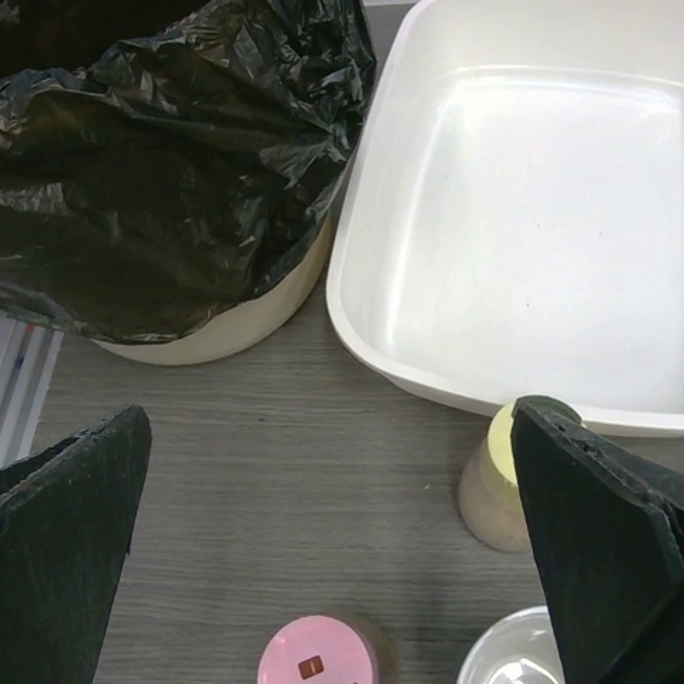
1. Swiping on a touchscreen showing this image from the pink-capped jar located at (318, 654) straight over to the yellow-capped jar located at (493, 492), would the swipe go right or left?
right
2. Suppose the pink-capped jar located at (318, 654) stays put and the yellow-capped jar located at (493, 492) gets nudged away from it. Seen from the camera, does the yellow-capped jar located at (493, 492) slide left or right?
right
3. If this image loads line by line from the top down, which of the pink-capped jar located at (318, 654) or the yellow-capped jar located at (493, 492) appears on screen first?
the yellow-capped jar
